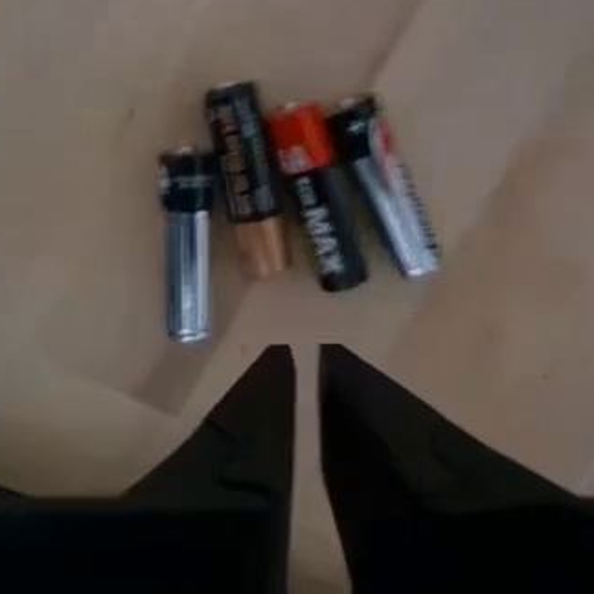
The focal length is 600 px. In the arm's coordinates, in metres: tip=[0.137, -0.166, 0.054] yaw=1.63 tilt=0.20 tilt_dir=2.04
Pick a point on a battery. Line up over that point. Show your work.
Battery: at (300, 135)
Going straight down, the gripper lands at: (236, 270)
Offset right in the picture ~ 0.014 m
Offset up in the picture ~ 0.039 m
Picture right, in the arm's axes = (cos(yaw), sin(yaw)) = (cos(1.63), sin(1.63)) = (-0.059, 0.998)
Picture up, in the arm's axes = (-sin(yaw), cos(yaw)) = (-0.998, -0.059)
Move = offset right * picture right + offset up * picture up = 0.014 * (-0.059, 0.998) + 0.039 * (-0.998, -0.059) = (-0.040, 0.012) m
Goal = tip + move = (0.137, -0.166) + (-0.040, 0.012) = (0.097, -0.154) m
Distance to move = sqrt((-0.040)**2 + 0.012**2) = 0.042 m
Lined up before the move (within 0.02 m)? 0.042 >= 0.02, so no
